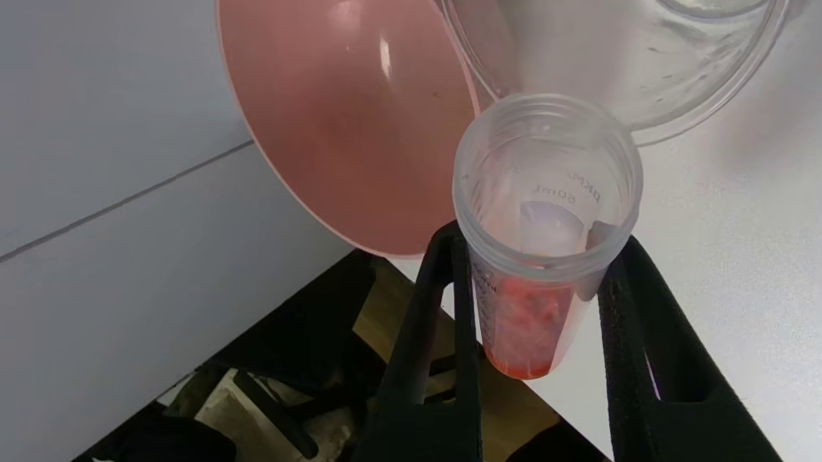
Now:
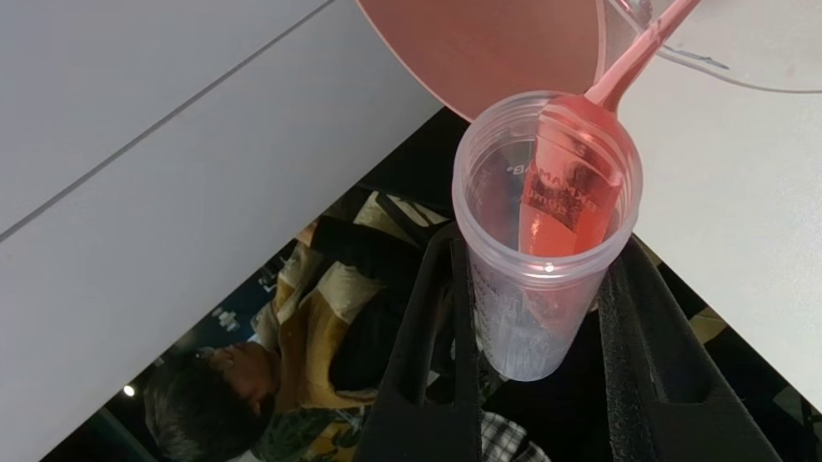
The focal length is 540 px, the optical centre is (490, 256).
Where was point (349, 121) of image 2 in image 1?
[220, 280]
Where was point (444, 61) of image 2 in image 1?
[336, 197]
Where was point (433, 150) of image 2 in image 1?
[301, 325]
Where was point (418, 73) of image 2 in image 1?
[310, 207]
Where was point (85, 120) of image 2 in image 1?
out of view
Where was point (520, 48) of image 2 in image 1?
[406, 188]
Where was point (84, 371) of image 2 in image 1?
out of view
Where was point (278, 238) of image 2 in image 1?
[115, 412]
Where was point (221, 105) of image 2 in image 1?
[83, 247]
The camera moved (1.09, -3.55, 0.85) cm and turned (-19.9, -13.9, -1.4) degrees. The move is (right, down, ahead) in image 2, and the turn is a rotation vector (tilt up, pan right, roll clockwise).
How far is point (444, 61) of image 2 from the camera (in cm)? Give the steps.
Same point in image 1: (336, 197)
Lens distortion: small
Corrected for the turn = (336, 197) rotated by (19.9, 13.9, 1.4) degrees = (467, -6)
Disparity in y = -6 - 61 = -67 px
Pixels from centre = -6 - 256 = -262 px
Depth = (focal length · move down - pixels from centre · move ahead) / disparity = (540 · (-3.55) - (-262) · 0.85) / (-67) = (-1917 - (-222.7)) / (-67) = -1694.3 / (-67) = 25.3 cm
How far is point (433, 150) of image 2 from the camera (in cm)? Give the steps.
Same point in image 1: (301, 325)
Lens distortion: small
Corrected for the turn = (301, 325) rotated by (19.9, 13.9, 1.4) degrees = (439, 133)
Disparity in y = 133 - 150 = -17 px
Pixels from centre = 133 - 256 = -123 px
Depth = (focal length · move down - pixels from centre · move ahead) / disparity = (540 · (-3.55) - (-123) · 0.85) / (-17) = (-1917 - (-104.55)) / (-17) = -1812.45 / (-17) = 106.6 cm
